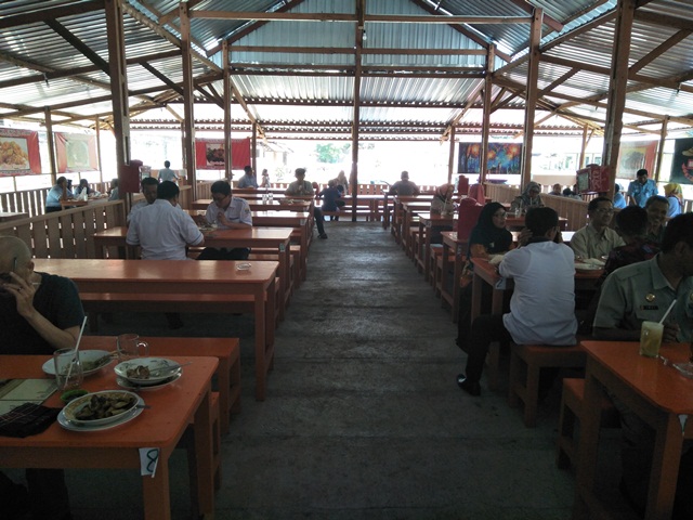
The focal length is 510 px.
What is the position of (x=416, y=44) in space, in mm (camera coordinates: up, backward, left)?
(5108, -12141, -1660)

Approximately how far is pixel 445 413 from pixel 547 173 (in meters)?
19.3

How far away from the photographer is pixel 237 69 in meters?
11.7

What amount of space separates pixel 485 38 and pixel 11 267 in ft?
39.6

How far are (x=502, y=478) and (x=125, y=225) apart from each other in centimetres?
523

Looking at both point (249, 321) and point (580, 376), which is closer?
point (580, 376)

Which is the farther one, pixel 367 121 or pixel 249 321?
pixel 367 121

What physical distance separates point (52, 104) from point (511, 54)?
35.7 feet

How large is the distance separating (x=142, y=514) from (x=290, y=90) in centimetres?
1243

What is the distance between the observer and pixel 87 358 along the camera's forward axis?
6.52 feet

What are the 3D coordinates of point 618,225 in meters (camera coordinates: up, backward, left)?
(0.24, -3.61, -1.93)

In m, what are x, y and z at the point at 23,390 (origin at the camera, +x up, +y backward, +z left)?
(-0.45, -1.76, 1.11)

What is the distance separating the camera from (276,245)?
15.5 feet

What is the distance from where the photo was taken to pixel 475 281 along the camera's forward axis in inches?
156

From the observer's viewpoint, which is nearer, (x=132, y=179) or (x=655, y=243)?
(x=655, y=243)

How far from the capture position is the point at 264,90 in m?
13.4

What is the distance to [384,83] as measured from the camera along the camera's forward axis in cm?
1305

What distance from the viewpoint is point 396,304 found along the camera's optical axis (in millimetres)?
5742

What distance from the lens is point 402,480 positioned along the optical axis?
8.38 ft

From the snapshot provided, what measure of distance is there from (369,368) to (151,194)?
2.93 meters

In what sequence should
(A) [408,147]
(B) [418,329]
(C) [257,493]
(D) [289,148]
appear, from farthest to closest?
(A) [408,147], (D) [289,148], (B) [418,329], (C) [257,493]

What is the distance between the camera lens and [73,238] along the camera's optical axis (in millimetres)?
5090

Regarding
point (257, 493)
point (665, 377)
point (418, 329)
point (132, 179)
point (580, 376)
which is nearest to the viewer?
point (665, 377)
